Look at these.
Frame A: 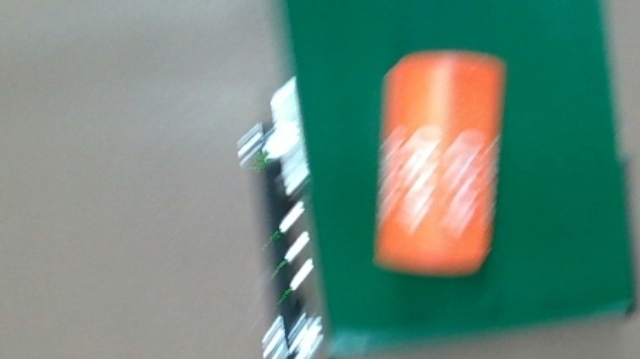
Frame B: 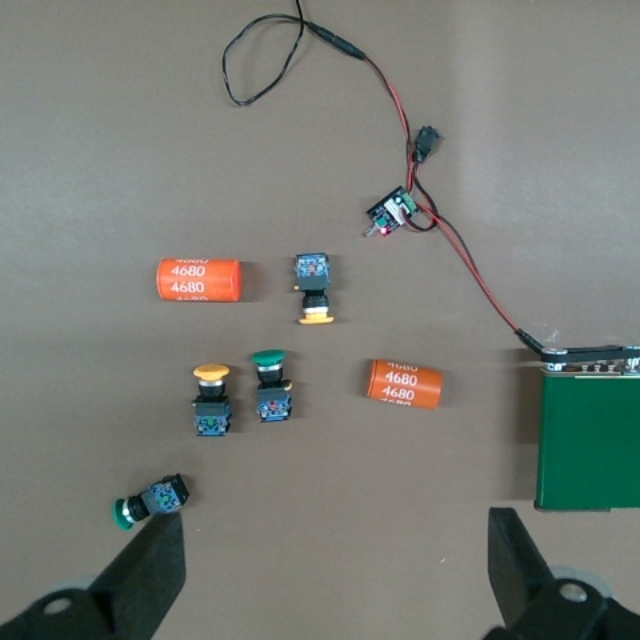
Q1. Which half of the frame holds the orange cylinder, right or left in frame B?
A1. left

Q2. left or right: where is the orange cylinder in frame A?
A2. right

